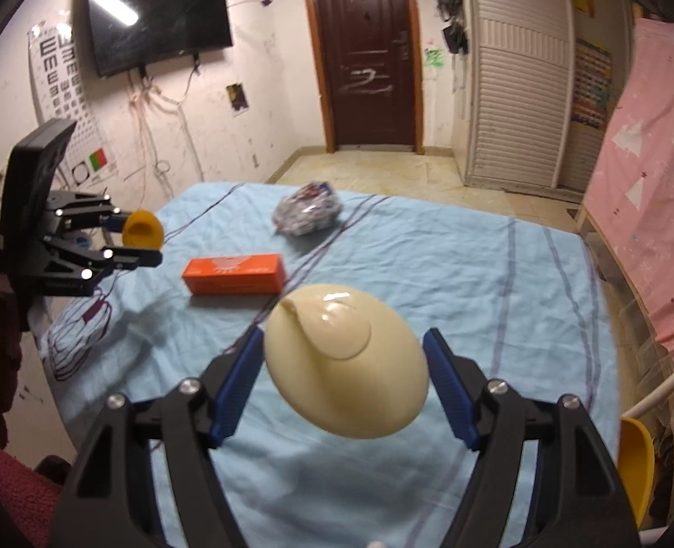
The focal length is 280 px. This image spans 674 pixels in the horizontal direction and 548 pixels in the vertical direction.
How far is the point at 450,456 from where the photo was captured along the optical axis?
0.387 ft

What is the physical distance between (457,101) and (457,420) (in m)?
2.277

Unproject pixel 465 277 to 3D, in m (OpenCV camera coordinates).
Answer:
(0.106, 0.003, 0.209)

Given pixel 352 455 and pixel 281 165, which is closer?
pixel 352 455

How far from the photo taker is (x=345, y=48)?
1755 millimetres

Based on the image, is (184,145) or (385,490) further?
(184,145)

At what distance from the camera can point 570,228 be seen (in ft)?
4.357

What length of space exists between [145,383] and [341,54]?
2558 mm

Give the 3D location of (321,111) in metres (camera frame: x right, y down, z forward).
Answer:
(-0.149, -1.470, 2.184)

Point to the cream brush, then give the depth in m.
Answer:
[345,362], 0.093 m

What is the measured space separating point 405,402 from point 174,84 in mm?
1525

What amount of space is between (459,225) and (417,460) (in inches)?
8.48

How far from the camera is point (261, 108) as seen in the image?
69.62 inches

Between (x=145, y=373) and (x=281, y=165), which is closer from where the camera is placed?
(x=145, y=373)

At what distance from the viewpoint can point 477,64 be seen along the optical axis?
114.9 cm

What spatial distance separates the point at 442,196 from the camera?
67.60 inches

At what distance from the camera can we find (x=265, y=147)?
76.26 inches

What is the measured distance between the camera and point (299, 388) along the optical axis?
0.096 m
